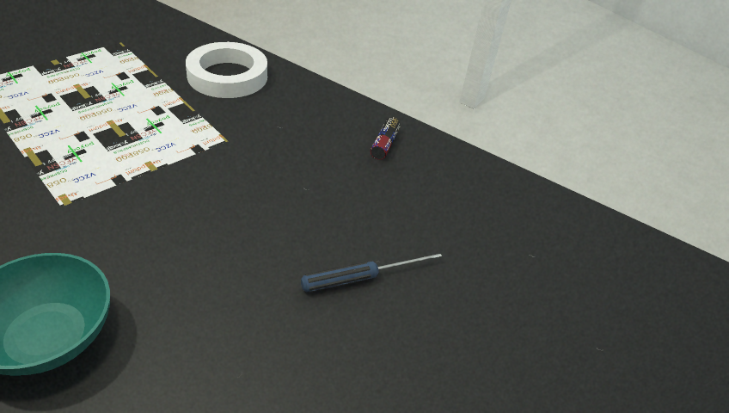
- 3D dist the bowl seen at (49, 311) to the spot at pixel (480, 296): 0.415 metres
- camera-to-bowl seen at (49, 311) distance: 0.559 metres
- 3D distance between the spot at pixel (45, 97) and the screwdriver seen at (347, 274): 0.494 metres
- the spot at pixel (664, 163) camera depth: 2.180 metres
- farther of the screwdriver seen at (347, 274) and the spot at pixel (45, 97): the spot at pixel (45, 97)
- sensor-to-spot at pixel (547, 304) distance: 0.629 metres
- the spot at pixel (414, 265)-the spot at pixel (26, 37) closer to camera: the spot at pixel (414, 265)
- the spot at pixel (88, 70) ↔ the spot at pixel (664, 163) distance: 1.971 metres
